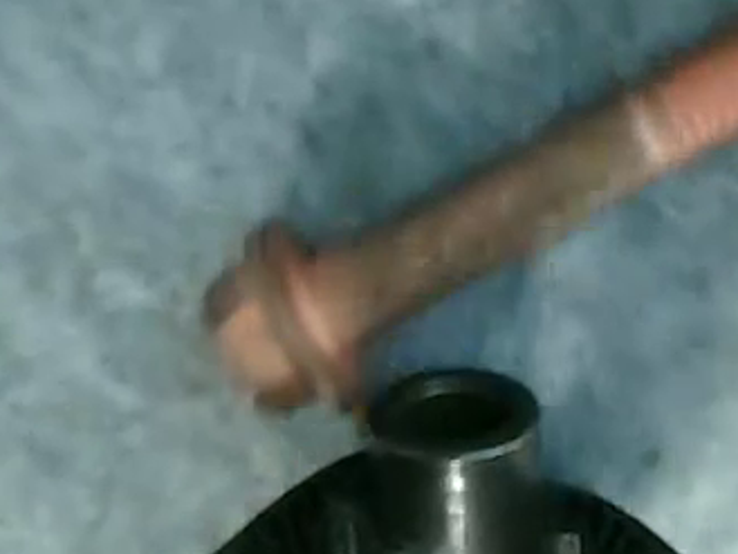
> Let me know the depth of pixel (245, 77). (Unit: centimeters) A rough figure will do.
11
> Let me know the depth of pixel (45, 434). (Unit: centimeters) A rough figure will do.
13
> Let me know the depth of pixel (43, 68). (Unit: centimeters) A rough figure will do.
11
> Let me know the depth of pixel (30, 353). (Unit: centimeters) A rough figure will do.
12
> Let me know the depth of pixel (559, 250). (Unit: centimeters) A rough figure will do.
11
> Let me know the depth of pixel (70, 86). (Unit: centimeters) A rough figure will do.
11
